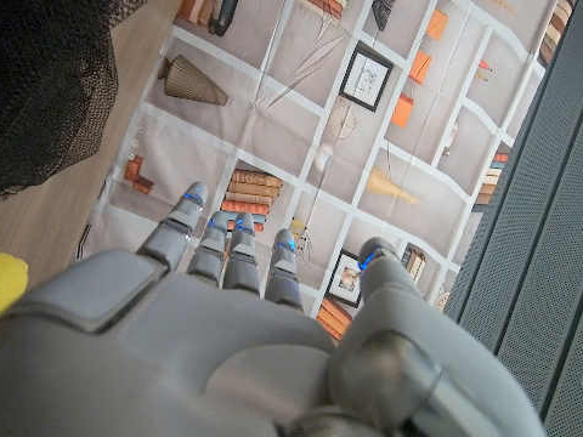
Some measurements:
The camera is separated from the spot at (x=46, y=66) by 8.0 in.
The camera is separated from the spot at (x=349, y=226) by 25.7 in.
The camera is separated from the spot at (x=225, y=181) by 21.7 in.
